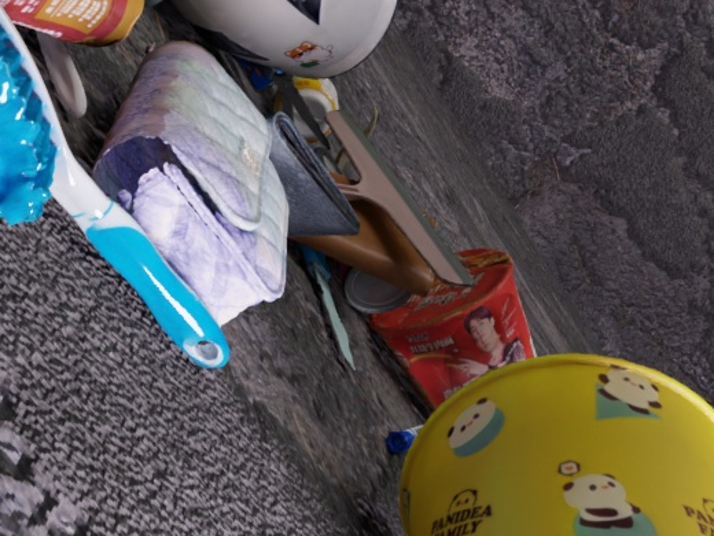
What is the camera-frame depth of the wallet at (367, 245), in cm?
105.3
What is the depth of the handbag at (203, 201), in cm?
76.7
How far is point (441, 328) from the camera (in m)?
1.06
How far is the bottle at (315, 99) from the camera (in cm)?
124.0
